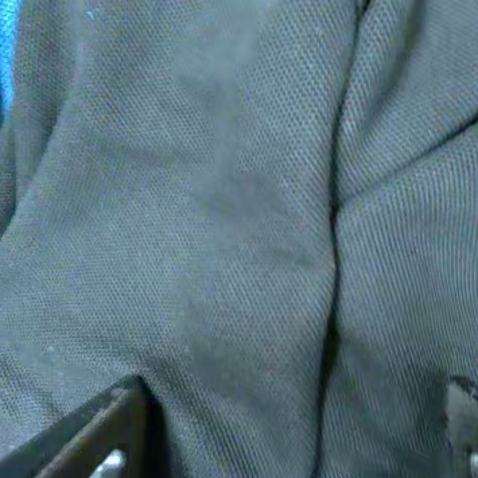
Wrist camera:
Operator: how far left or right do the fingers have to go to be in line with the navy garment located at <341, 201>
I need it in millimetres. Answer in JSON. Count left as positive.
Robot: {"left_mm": -9}
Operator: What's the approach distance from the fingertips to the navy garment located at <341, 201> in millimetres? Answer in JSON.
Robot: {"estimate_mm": 11}
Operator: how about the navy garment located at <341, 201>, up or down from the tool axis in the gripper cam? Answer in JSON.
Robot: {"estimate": "up"}
